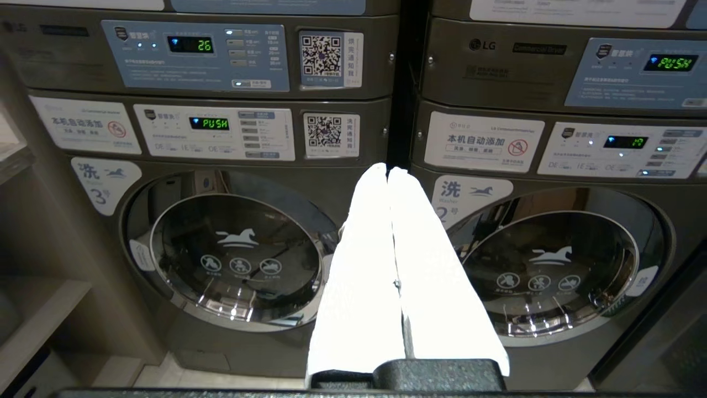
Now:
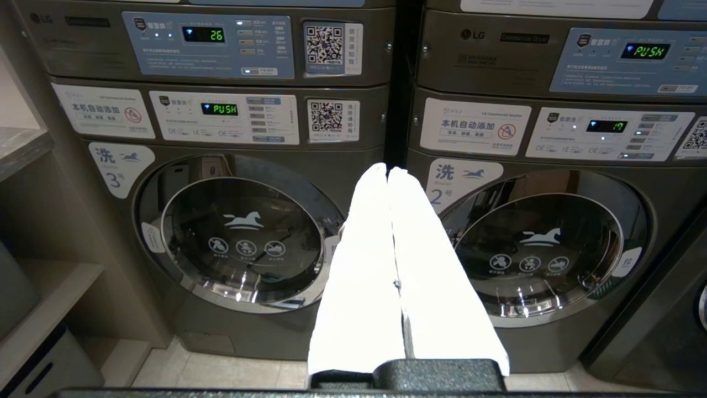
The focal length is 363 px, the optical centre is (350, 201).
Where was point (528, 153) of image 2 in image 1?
[540, 170]
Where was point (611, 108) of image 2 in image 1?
[631, 123]
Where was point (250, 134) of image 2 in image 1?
[242, 150]
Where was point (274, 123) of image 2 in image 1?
[268, 138]
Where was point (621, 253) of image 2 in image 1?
[636, 272]
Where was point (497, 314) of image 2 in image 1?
[504, 331]
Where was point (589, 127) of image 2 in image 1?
[606, 143]
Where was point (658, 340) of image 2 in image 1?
[673, 360]
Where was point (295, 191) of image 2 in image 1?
[291, 208]
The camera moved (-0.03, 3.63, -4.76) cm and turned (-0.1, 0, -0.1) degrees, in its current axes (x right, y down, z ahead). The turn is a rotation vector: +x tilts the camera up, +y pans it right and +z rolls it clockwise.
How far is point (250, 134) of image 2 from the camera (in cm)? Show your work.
In image 1: (242, 150)
Lens distortion: small
Without the rotation = (242, 150) rotated by (0.1, 0, 0.1) degrees = (242, 149)
Disparity in y = 149 - 134 = 15 px
Pixels from centre = 149 - 201 = -52 px
Depth = (focal length * move down - pixels from centre * move ahead) / disparity = (363 * 3.63 - (-52) * (-4.76)) / 15 = (1317.69 - 247.52) / 15 = 1070.17 / 15 = 71.3 cm
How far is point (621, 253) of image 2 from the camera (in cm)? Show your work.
In image 1: (636, 272)
Lens distortion: small
Without the rotation = (636, 272) rotated by (0.1, 0, 0.1) degrees = (636, 272)
Disparity in y = 272 - 253 = 19 px
Pixels from centre = 272 - 201 = 71 px
Depth = (focal length * move down - pixels from centre * move ahead) / disparity = (363 * 3.63 - 71 * (-4.76)) / 19 = (1317.69 - (-337.96)) / 19 = 1655.65 / 19 = 87.1 cm
